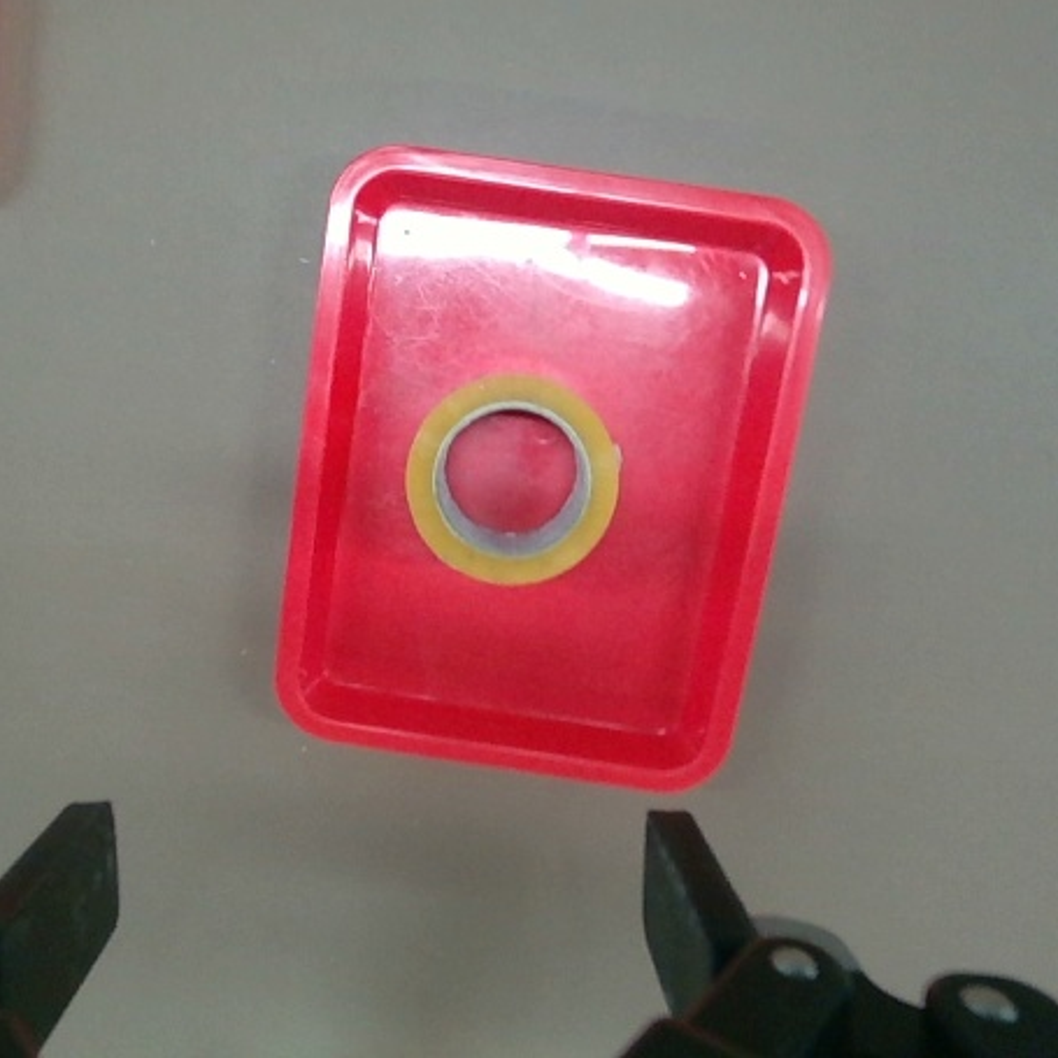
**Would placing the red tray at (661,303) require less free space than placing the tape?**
no

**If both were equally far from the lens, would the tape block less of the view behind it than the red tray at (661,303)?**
yes

